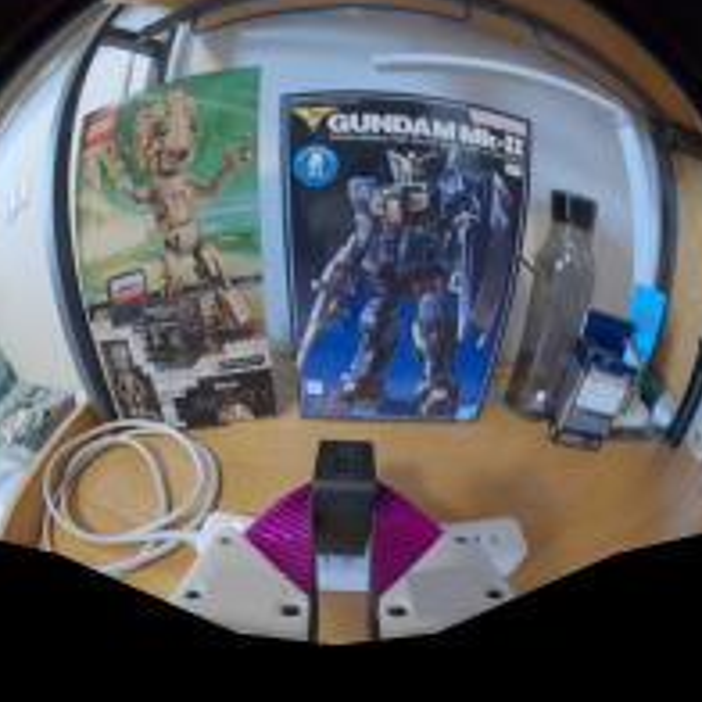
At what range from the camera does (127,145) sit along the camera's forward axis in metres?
0.175

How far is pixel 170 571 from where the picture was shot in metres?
0.156

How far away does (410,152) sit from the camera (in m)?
0.187

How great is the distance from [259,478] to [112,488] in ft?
0.506

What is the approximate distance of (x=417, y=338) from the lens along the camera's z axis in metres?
0.267

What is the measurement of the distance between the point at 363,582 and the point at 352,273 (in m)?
0.221

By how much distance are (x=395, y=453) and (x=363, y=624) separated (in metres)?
0.166

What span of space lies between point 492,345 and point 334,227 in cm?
17.2

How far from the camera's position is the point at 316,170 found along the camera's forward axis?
0.647 ft

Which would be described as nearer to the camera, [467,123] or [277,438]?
[467,123]

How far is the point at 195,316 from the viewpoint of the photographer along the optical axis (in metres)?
0.259

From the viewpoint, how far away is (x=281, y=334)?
0.455 m

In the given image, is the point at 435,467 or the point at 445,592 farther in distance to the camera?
the point at 435,467

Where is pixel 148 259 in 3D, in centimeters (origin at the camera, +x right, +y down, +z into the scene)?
(-17.8, -8.3, 22.7)

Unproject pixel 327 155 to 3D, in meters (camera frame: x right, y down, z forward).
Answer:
(-0.015, -0.139, 0.191)

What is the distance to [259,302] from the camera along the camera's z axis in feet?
0.893

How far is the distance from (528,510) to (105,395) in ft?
1.442

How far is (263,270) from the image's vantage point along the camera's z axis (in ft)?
0.858

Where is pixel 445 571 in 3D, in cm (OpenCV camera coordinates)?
(3.0, 6.7, 7.5)

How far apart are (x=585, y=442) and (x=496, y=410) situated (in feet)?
0.400

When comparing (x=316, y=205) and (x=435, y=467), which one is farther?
(x=435, y=467)

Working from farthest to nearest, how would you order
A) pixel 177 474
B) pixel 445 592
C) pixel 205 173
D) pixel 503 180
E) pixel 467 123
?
pixel 177 474 > pixel 205 173 > pixel 503 180 > pixel 467 123 > pixel 445 592

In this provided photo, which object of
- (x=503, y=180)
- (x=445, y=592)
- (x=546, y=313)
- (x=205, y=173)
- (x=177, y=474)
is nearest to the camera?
(x=445, y=592)
